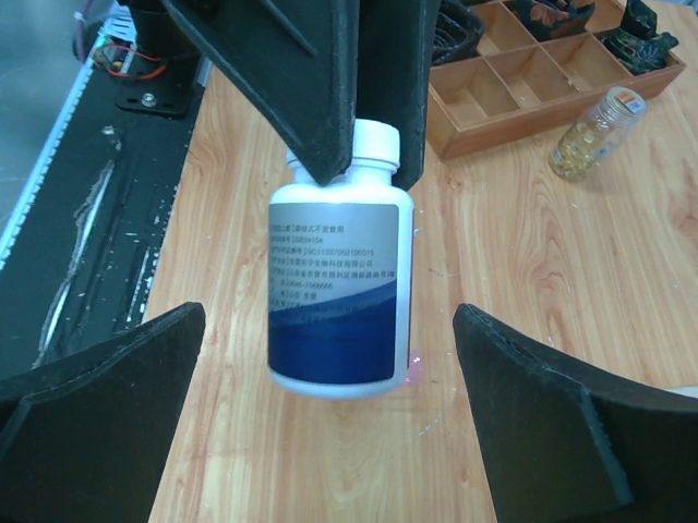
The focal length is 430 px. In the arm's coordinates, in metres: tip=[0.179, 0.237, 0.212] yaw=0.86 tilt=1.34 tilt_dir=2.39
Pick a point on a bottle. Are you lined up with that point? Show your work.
Bottle: pixel (340, 234)
Where the gripper would land if it went straight down: (327, 314)
Error right in the picture ≈ -0.001 m
Error up in the picture ≈ 0.011 m
Picture right, in the arm's axes = (cos(yaw), sin(yaw)) = (cos(0.86), sin(0.86)) = (0.652, 0.758)
Picture up, in the arm's axes = (-sin(yaw), cos(yaw)) = (-0.758, 0.652)
Move = error right * picture right + error up * picture up = -0.001 * (0.652, 0.758) + 0.011 * (-0.758, 0.652) = (-0.009, 0.006) m
Goal = tip + move = (0.179, 0.237) + (-0.009, 0.006) = (0.170, 0.243) m
Length of the move = sqrt((-0.009)^2 + 0.006^2) = 0.011 m
Lined up (within 0.02 m)? 0.011 < 0.02, so yes
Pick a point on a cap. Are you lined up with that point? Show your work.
Cap: pixel (376, 138)
Where the gripper would land if it went straight down: (327, 314)
Error right in the picture ≈ 0.009 m
Error up in the picture ≈ 0.042 m
Picture right, in the arm's axes = (cos(yaw), sin(yaw)) = (cos(0.86), sin(0.86)) = (0.652, 0.758)
Picture up, in the arm's axes = (-sin(yaw), cos(yaw)) = (-0.758, 0.652)
Move = error right * picture right + error up * picture up = 0.009 * (0.652, 0.758) + 0.042 * (-0.758, 0.652) = (-0.026, 0.034) m
Goal = tip + move = (0.179, 0.237) + (-0.026, 0.034) = (0.153, 0.271) m
Length of the move = sqrt((-0.026)^2 + 0.034^2) = 0.043 m
Lined up (within 0.02 m)? 0.043 >= 0.02, so no
